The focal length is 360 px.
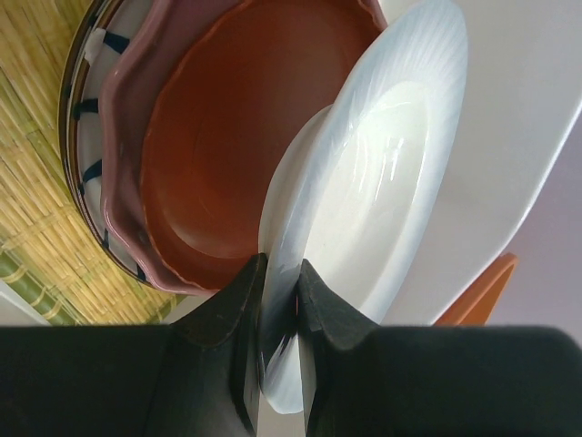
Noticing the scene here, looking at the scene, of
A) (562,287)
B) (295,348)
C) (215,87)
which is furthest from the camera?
(562,287)

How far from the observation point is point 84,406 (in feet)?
0.097

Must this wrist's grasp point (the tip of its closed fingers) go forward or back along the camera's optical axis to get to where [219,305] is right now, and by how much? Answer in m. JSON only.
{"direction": "back", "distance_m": 0.056}

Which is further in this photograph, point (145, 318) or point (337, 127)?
point (145, 318)

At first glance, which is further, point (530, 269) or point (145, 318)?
point (530, 269)

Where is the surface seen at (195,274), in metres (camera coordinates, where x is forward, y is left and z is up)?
(0.195, 0.049, -0.029)

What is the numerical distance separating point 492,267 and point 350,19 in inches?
11.32

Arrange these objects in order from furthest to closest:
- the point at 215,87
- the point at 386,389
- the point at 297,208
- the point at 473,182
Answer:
the point at 473,182 > the point at 215,87 > the point at 297,208 > the point at 386,389

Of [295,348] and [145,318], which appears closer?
[295,348]

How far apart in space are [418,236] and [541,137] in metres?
0.105

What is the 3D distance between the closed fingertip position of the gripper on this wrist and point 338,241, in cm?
6.5

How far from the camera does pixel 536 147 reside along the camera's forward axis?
0.784ft

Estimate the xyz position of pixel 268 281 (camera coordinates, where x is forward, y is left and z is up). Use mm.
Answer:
(115, 5, -19)

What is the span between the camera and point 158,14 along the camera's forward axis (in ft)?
0.406

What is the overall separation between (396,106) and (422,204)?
0.076 m

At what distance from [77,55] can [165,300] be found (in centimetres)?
16.1

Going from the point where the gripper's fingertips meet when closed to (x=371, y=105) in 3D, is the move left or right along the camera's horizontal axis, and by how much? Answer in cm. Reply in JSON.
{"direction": "right", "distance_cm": 3.3}

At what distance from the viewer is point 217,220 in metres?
0.201

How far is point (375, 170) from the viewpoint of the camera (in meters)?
0.200

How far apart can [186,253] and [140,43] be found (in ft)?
0.340

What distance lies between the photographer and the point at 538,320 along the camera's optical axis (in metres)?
0.501

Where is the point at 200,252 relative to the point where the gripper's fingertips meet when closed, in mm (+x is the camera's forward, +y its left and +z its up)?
(49, 45, 1)

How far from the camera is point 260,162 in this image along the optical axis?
7.91 inches

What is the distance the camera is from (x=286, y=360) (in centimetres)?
13.2

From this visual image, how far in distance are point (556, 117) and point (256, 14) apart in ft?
0.643

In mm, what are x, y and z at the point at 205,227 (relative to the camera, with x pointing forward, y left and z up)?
(196, 43, -3)

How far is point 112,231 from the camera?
151 millimetres
